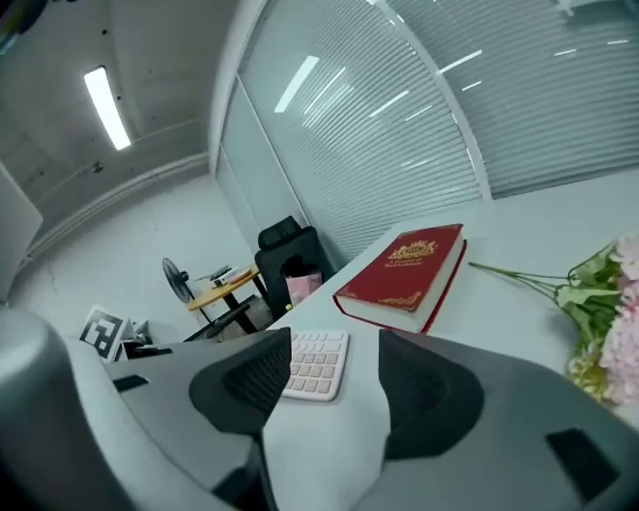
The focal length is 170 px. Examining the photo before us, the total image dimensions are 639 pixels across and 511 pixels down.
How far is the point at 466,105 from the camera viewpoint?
355mm

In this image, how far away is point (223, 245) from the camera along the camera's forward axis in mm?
3084

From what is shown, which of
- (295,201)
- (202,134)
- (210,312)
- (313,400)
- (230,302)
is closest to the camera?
(313,400)

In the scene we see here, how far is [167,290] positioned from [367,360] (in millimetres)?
3719

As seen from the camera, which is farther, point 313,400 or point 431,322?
point 431,322

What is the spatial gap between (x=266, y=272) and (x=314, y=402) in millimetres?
1158

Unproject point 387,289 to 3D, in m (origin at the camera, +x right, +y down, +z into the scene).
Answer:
(0.106, 0.055, 0.262)

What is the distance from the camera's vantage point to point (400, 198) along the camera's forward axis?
740mm

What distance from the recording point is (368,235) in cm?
100.3

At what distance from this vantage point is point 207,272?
9.650 feet

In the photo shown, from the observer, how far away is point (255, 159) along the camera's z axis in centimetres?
153.4

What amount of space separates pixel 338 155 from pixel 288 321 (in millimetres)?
849

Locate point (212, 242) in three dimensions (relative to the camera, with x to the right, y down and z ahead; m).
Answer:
(-1.993, -0.224, 2.993)

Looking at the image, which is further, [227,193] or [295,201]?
[227,193]

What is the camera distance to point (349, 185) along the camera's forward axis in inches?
36.23

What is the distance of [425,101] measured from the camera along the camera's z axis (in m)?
0.441

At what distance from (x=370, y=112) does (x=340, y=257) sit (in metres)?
0.954

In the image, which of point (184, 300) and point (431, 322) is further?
point (184, 300)

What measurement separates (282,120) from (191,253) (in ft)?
9.523

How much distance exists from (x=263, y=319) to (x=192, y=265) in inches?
70.66

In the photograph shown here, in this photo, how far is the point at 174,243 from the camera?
2.704m

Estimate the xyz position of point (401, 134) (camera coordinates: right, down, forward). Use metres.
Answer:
(0.333, -0.496, 0.581)

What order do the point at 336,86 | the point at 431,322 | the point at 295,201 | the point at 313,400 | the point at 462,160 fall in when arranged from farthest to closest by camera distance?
1. the point at 295,201
2. the point at 336,86
3. the point at 462,160
4. the point at 431,322
5. the point at 313,400
